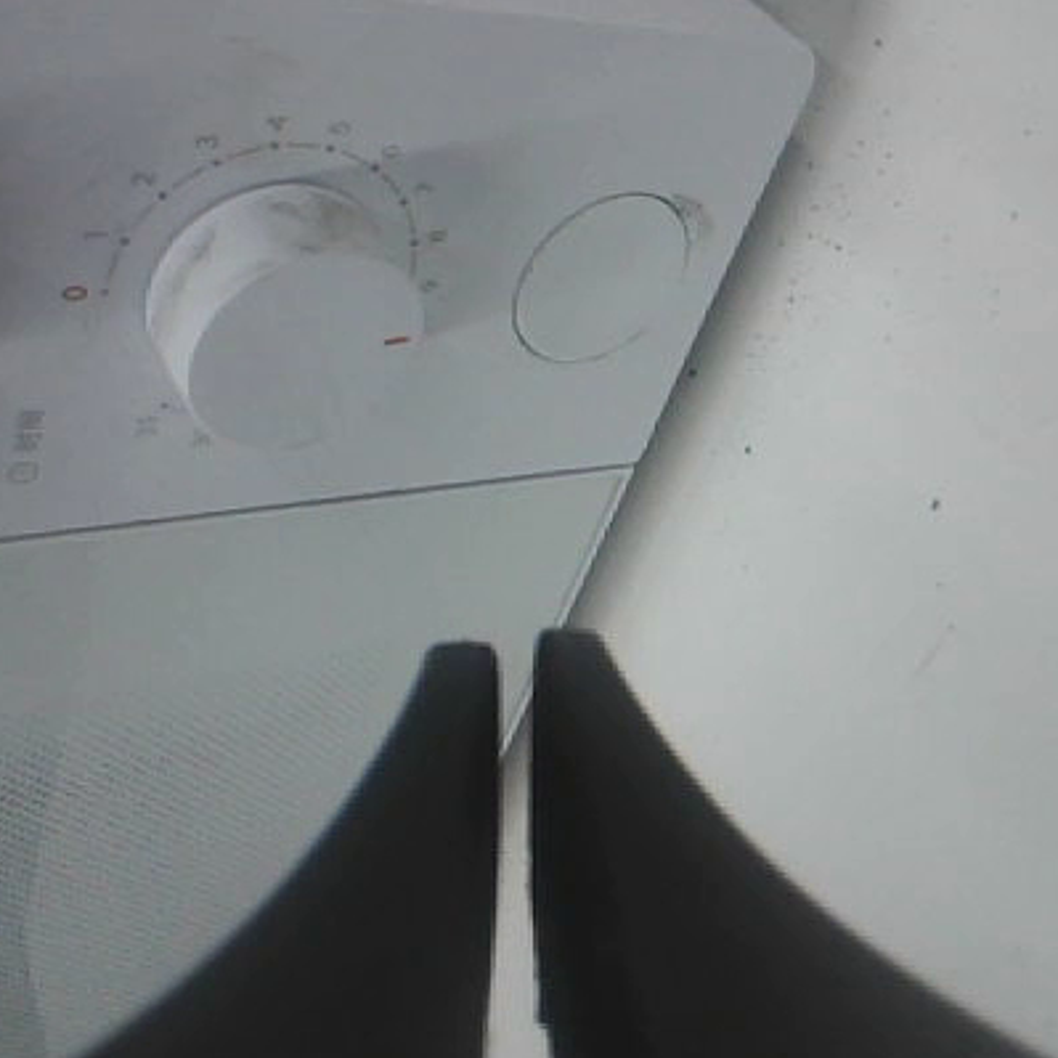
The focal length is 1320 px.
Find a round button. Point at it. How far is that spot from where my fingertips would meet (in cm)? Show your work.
Where the fingertips would meet: at (493, 733), depth ≈ 12.0 cm
Round button: at (600, 279), depth ≈ 22.5 cm
Forward = object depth − fingertip depth = 22.5 − 12.0 = 10.5 cm
Right of the fingertips ≈ 1.8 cm
Down from the fingertips ≈ -5.0 cm
Distance = √(forward² + right² + down²) = √(10.5² + 1.8² + (-5.0)²) = 11.8 cm
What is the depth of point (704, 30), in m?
0.213
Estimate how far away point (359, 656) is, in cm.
26.8
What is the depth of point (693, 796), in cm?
8.7
